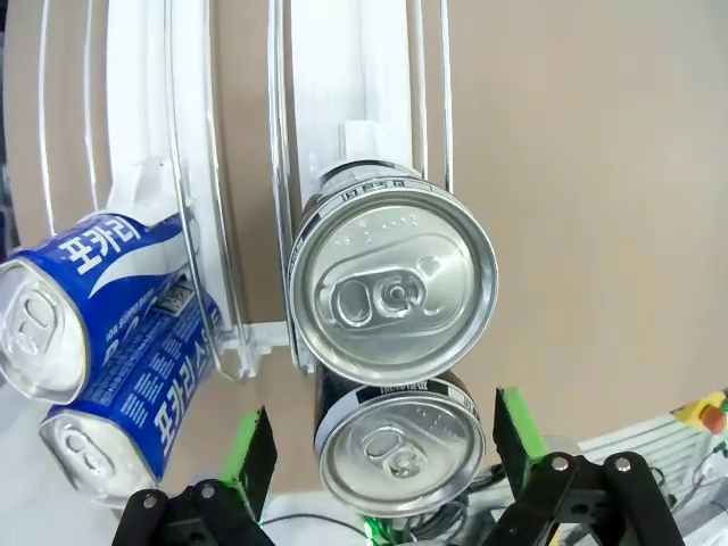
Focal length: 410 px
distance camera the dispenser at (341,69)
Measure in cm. 20.6 centimetres
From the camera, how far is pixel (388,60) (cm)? 20.6 centimetres
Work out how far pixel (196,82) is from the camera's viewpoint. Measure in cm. 19.8 centimetres
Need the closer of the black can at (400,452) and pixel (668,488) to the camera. the black can at (400,452)
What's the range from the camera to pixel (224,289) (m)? 0.240 metres
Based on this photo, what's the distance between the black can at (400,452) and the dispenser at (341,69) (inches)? 7.7 inches
